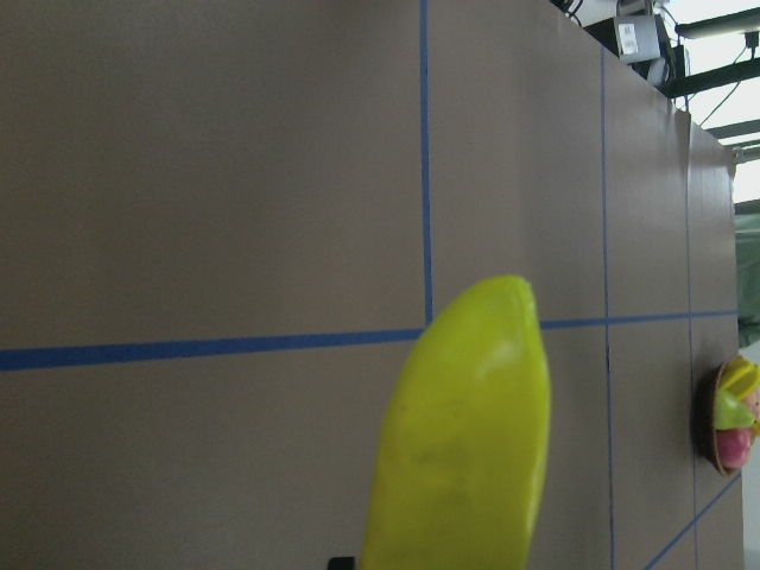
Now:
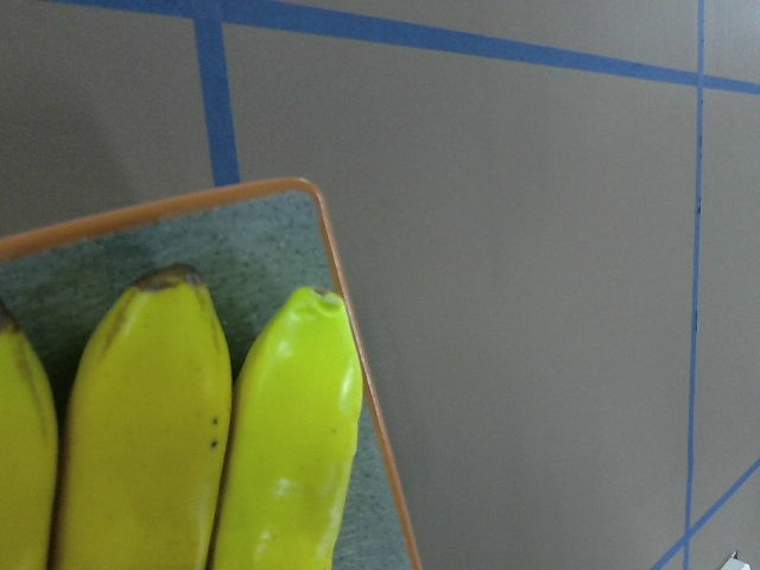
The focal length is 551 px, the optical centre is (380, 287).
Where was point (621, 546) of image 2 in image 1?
out of view
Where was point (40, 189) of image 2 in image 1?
out of view
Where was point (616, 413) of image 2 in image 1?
out of view
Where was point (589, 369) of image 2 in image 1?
out of view
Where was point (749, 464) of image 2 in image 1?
out of view
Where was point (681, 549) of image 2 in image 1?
out of view
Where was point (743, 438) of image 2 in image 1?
out of view
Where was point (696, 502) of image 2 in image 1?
out of view
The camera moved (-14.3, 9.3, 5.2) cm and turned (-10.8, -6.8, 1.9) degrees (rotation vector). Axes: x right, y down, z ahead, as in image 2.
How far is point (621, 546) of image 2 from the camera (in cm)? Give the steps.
Match in image 1: out of view, so can't triangulate
Estimated depth ≈ 42.8 cm
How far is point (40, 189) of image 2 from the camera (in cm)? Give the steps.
Match in image 1: out of view, so can't triangulate
Estimated depth ≈ 16.3 cm
